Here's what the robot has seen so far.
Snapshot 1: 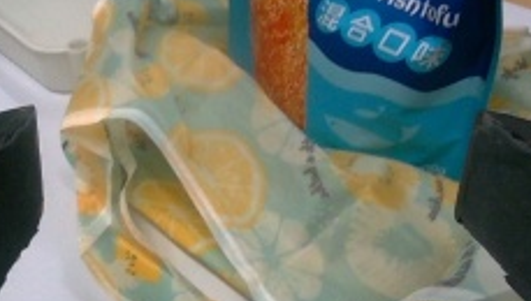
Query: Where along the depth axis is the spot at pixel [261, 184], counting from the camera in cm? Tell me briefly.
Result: It's roughly 21.6 centimeters from the lens.
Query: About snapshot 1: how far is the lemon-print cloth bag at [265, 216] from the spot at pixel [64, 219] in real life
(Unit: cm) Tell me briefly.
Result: Looks like 11.1 centimeters.
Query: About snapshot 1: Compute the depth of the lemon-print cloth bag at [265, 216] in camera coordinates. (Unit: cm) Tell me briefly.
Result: 21.1 centimeters from the camera.
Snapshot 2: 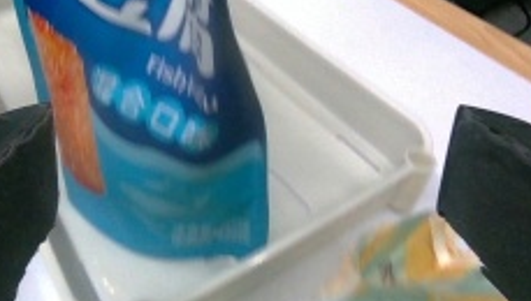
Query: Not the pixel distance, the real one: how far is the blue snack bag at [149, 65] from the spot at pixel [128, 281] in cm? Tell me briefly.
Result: About 11.7 centimeters.
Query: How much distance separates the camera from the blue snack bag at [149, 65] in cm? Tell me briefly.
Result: Close to 17.5 centimeters.
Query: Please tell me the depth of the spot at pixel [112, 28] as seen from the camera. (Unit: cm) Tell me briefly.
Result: Roughly 17.6 centimeters from the viewpoint.
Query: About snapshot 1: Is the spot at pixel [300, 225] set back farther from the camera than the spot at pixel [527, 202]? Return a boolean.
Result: True
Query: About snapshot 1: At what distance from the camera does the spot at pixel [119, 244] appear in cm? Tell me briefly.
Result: It's 23.2 centimeters away.
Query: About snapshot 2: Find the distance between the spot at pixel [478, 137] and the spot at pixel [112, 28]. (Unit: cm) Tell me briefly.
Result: Roughly 13.2 centimeters.
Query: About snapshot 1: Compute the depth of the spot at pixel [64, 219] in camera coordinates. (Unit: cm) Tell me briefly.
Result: Roughly 25.1 centimeters.
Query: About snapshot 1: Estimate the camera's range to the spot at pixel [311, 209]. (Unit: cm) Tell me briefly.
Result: Looks like 20.8 centimeters.
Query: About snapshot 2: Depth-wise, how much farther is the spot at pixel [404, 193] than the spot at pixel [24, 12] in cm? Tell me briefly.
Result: It's 5.4 centimeters deeper.
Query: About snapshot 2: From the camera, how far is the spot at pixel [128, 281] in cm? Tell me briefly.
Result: Roughly 24.1 centimeters from the viewpoint.
